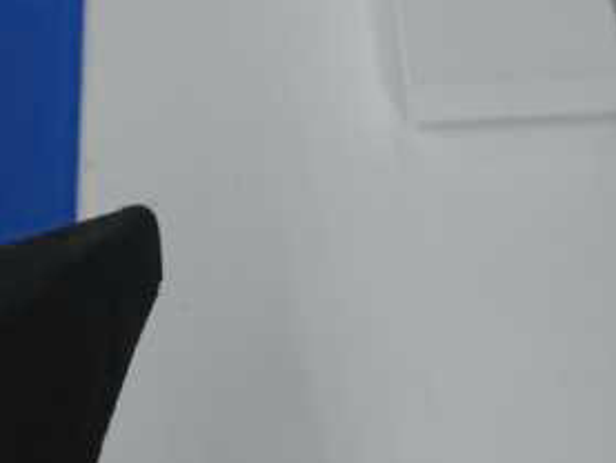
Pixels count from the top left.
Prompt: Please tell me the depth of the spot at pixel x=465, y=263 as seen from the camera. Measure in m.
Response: 0.342 m.

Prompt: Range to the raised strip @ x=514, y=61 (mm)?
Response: 358 mm.

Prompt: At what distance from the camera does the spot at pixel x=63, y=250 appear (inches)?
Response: 5.2 in.

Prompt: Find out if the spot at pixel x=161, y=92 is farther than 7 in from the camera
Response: Yes.

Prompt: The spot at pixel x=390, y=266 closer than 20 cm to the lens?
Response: No.

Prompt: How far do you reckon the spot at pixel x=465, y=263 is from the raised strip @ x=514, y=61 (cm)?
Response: 5.5 cm.

